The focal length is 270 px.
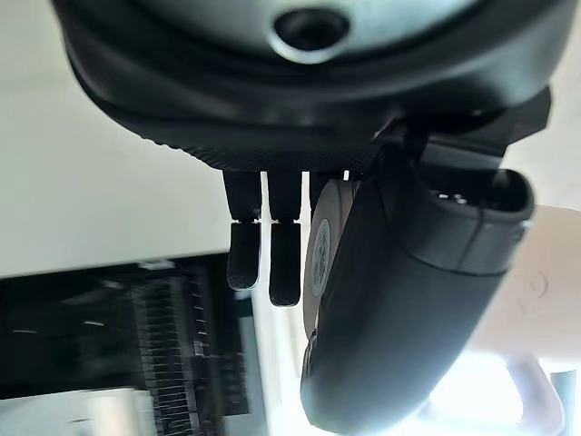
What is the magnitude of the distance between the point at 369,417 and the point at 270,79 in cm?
8.9

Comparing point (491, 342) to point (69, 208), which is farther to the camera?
point (69, 208)

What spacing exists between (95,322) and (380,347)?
68.1 centimetres

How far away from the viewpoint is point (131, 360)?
57.0cm

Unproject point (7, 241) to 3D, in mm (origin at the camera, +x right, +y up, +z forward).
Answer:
(-590, -23, 539)

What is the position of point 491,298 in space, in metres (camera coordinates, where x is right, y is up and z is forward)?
(0.038, -0.014, 0.057)

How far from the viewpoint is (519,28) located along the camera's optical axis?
0.038 m

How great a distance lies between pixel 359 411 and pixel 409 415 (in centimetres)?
1.4

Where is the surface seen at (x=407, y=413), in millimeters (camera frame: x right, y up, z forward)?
(28, -51, 77)

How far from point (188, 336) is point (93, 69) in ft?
2.033

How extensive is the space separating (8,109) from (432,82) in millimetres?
788

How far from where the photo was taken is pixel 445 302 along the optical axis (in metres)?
0.057

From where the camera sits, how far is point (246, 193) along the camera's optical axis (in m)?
0.140

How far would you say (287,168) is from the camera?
9.7 cm

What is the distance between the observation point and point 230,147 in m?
0.064

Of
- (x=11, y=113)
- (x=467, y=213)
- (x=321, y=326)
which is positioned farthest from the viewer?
(x=11, y=113)

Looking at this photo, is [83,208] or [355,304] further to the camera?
[83,208]

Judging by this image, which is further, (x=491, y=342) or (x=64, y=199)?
(x=64, y=199)

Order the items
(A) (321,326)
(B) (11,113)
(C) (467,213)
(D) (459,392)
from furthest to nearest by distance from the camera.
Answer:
(B) (11,113) → (D) (459,392) → (A) (321,326) → (C) (467,213)

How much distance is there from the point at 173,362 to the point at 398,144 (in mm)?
669

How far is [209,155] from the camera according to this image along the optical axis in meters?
0.085

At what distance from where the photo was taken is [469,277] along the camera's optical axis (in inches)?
2.09

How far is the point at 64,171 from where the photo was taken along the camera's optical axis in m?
0.536
